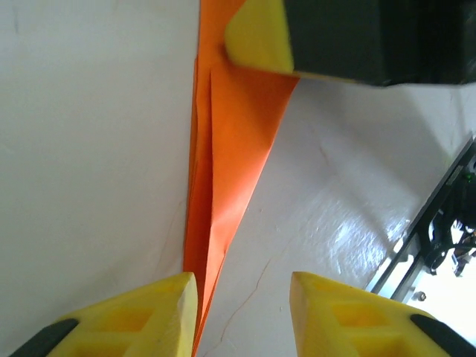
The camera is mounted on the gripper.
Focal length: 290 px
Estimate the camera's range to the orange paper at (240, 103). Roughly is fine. 6 inches
